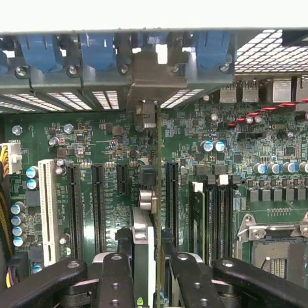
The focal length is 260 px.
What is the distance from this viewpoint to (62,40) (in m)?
0.094

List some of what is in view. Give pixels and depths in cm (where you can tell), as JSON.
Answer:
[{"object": "green motherboard", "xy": [110, 141], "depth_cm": 21.1}, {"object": "processor socket", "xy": [278, 249], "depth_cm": 23.2}, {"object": "gpu", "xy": [148, 200]}]

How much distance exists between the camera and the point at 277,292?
84 millimetres

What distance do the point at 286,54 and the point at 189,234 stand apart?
15.2cm

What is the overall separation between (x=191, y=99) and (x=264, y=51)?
0.044 m

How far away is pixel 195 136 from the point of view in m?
0.219

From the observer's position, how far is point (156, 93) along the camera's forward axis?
0.121 metres

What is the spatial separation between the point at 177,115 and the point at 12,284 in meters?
0.182

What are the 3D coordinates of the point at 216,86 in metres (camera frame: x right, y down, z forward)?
(0.027, -0.030, 0.115)

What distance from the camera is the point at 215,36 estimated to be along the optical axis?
0.089 metres

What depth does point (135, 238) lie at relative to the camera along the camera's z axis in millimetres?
135

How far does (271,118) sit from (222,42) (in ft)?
0.507

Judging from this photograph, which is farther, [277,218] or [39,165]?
[277,218]

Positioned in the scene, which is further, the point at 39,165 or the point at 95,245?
the point at 95,245

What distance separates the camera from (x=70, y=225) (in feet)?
0.672

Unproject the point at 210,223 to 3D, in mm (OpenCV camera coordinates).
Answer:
(49, 60, 224)

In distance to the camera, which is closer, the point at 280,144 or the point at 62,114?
the point at 62,114

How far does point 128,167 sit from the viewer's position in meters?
0.213
